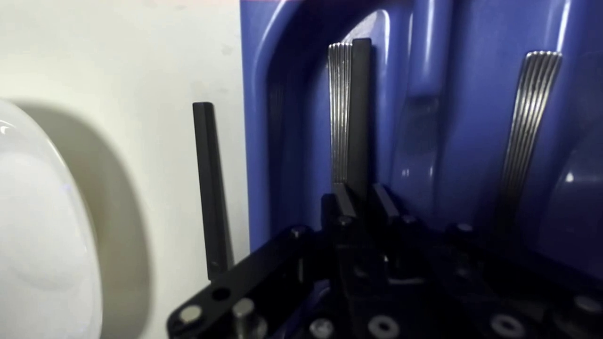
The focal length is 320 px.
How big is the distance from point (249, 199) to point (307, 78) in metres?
0.07

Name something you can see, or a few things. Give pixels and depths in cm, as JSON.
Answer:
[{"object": "ribbed silver handle", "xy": [339, 113], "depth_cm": 16.2}, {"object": "blue tray", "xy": [256, 156], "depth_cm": 14.2}, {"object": "black handle", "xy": [360, 108], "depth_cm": 15.5}]

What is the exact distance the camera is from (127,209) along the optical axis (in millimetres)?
232

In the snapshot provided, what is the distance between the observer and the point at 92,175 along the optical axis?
0.772 ft

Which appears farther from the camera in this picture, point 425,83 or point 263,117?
point 263,117

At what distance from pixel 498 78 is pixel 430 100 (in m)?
0.05

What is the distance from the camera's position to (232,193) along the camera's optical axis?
0.20 meters

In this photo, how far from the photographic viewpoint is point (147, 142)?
0.702 feet

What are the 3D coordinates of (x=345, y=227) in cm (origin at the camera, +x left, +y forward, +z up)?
(-1.8, 12.0, -2.2)

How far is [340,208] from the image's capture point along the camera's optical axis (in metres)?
0.14

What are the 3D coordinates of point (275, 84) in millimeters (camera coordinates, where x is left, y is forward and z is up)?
(9, 139, 37)

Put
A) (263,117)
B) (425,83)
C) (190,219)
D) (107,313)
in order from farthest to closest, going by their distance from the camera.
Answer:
(107,313) → (190,219) → (263,117) → (425,83)

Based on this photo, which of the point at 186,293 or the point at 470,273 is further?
the point at 186,293

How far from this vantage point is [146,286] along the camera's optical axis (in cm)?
24.3

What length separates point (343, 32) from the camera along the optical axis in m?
0.15

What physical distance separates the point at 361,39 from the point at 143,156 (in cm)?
15.8

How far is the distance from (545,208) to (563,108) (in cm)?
4.5

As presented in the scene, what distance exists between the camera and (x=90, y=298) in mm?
249
